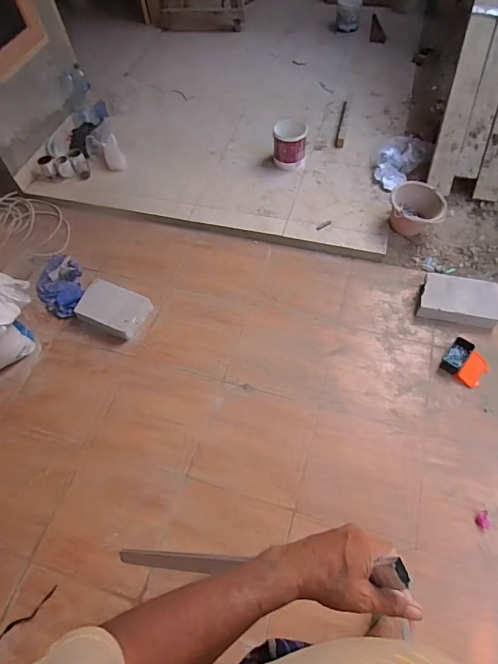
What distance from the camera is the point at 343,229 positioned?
6.583ft

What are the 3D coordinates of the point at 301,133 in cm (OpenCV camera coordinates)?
(27.1, -102.2, 212.2)

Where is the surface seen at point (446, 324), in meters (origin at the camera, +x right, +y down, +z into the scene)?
(0.818, -0.030, 1.707)

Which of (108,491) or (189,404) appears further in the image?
(189,404)

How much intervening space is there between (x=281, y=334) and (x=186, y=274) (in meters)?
0.543

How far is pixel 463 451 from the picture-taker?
151.2 centimetres

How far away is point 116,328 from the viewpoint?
5.781 ft

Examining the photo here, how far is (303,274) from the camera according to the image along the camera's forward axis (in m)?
1.929

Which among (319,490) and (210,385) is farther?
(210,385)

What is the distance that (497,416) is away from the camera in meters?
1.519

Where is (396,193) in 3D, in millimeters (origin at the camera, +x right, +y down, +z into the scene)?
(691, -650, 1933)

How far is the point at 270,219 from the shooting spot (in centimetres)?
206.5

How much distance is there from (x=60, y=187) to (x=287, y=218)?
1.313 metres

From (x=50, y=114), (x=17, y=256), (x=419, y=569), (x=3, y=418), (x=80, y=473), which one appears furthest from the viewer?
(x=50, y=114)

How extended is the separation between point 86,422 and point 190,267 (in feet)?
2.742

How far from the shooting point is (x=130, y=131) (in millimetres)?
2294

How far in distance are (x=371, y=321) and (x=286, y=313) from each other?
36.9 centimetres

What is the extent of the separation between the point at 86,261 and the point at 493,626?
211.2 cm

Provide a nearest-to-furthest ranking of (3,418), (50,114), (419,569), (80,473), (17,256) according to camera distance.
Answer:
1. (419,569)
2. (80,473)
3. (3,418)
4. (17,256)
5. (50,114)

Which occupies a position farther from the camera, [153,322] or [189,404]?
[153,322]

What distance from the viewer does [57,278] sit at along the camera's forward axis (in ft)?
6.359

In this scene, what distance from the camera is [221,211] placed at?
84.09 inches

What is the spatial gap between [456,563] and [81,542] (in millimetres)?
1187
